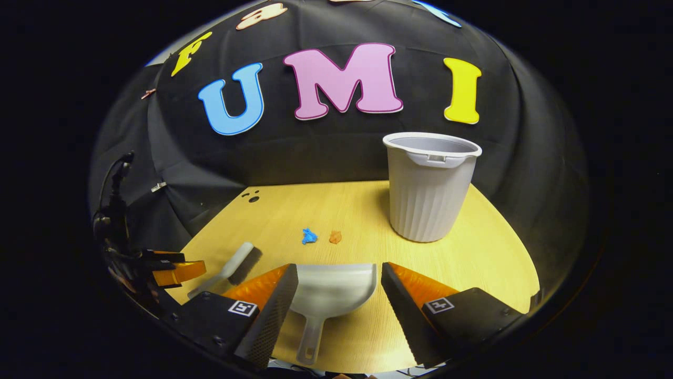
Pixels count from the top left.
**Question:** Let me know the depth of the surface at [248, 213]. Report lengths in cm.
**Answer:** approx. 59.9cm

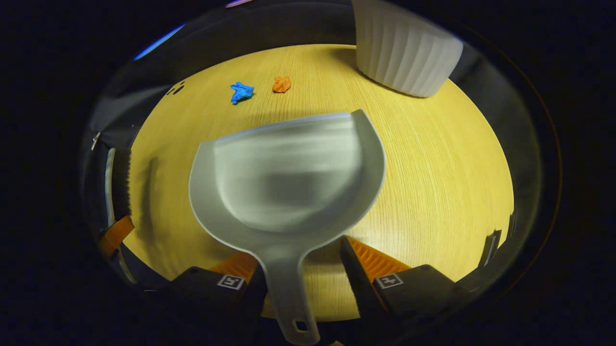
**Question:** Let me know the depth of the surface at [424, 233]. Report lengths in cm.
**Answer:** approx. 12.9cm

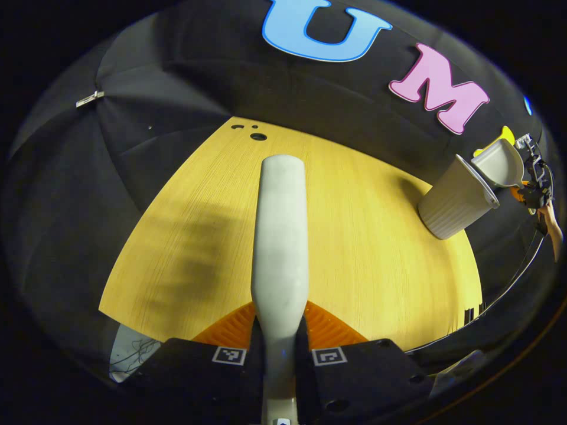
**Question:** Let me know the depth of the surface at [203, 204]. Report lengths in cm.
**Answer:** approx. 30.9cm

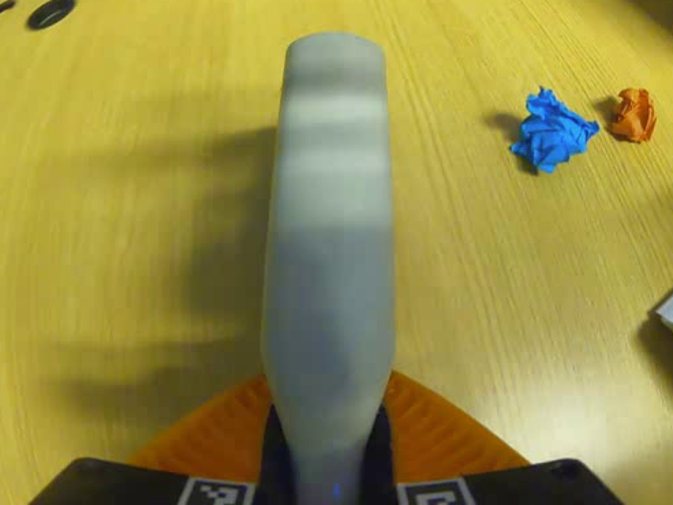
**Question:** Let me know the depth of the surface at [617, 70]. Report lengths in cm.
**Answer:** approx. 23.9cm

